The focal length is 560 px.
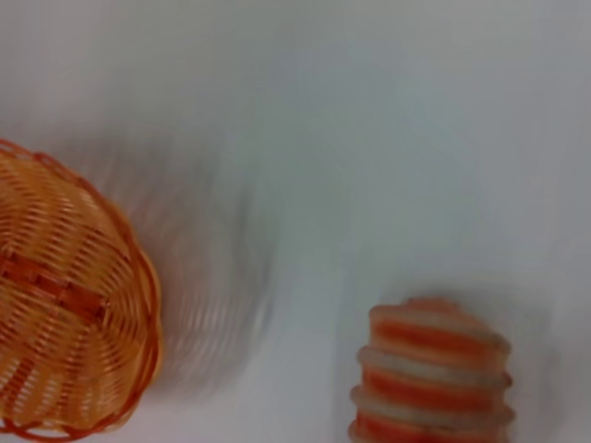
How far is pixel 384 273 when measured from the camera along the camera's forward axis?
251mm

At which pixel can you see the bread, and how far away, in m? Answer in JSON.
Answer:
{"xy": [429, 378], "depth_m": 0.205}

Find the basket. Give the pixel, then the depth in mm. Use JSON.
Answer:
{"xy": [65, 305], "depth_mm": 299}

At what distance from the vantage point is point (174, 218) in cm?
29.1

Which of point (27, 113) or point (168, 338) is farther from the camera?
point (27, 113)

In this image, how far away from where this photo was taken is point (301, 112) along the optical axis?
0.901ft

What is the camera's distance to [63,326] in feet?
0.98

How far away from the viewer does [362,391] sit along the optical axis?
22.0cm

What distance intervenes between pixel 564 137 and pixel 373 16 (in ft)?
0.34

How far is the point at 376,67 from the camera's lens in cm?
26.5

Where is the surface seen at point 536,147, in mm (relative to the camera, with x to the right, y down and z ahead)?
(99, -32, 237)

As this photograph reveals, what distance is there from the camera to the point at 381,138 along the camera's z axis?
10.21 inches

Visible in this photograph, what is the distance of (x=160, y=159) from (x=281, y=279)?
9.5 centimetres

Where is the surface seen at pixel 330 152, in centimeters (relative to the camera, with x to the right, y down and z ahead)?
(1.4, -3.4, 26.7)

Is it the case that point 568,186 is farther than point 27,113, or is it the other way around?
point 27,113

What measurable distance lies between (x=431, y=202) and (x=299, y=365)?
96mm

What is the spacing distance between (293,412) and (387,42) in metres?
0.18

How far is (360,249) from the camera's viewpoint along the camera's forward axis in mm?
256
